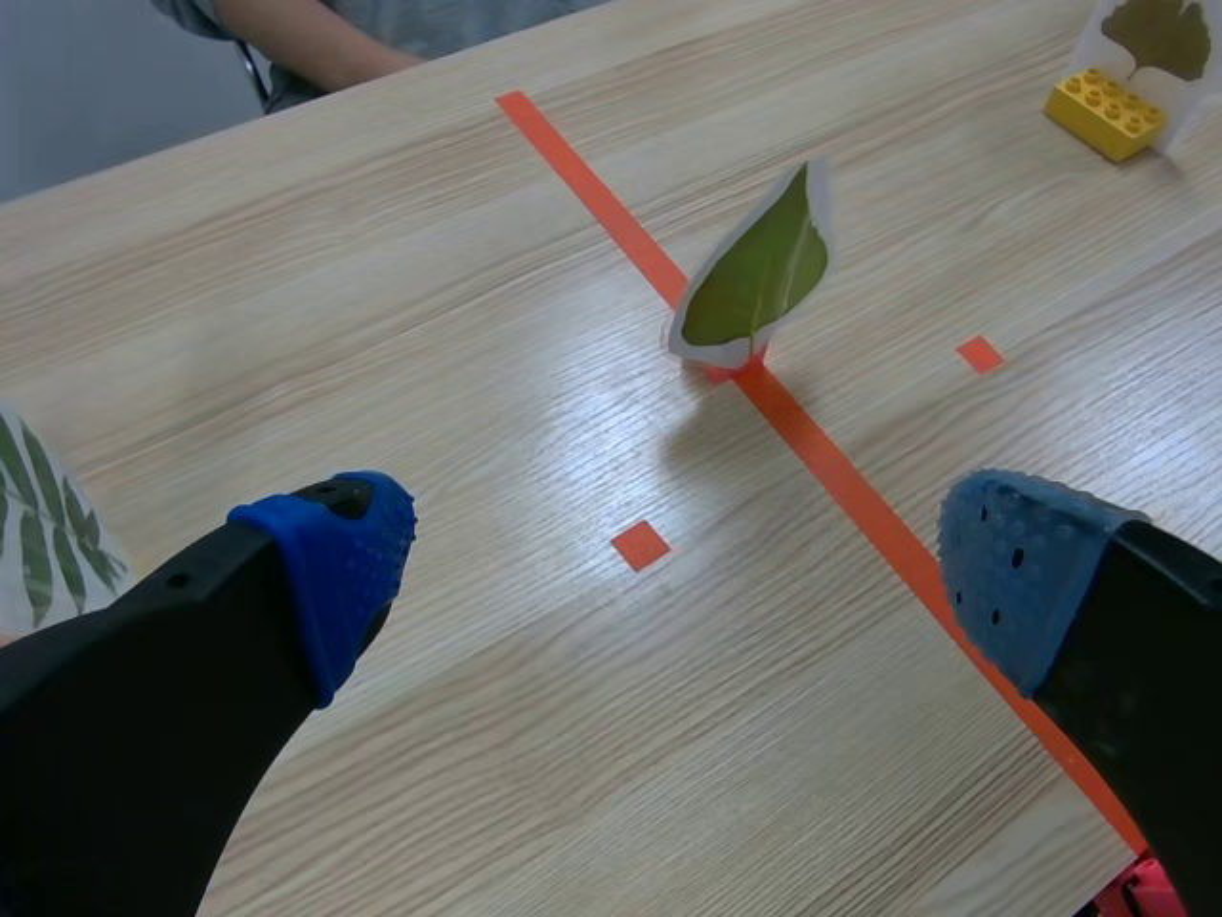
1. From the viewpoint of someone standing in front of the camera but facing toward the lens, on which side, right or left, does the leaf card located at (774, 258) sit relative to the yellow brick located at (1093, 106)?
right
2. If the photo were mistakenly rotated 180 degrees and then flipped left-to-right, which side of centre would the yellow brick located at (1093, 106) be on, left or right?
right
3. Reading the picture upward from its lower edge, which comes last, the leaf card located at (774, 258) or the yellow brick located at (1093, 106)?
the yellow brick
